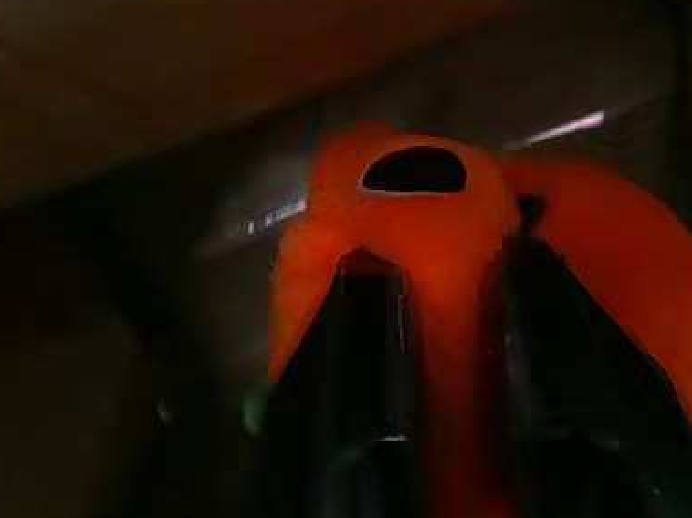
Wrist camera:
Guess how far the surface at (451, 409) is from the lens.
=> About 8.4 cm.
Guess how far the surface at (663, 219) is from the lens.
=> About 11.4 cm.
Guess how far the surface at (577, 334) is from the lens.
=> About 7.6 cm.
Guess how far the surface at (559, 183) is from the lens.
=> About 12.2 cm.
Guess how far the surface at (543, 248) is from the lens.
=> About 8.9 cm.
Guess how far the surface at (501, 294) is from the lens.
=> About 8.1 cm.
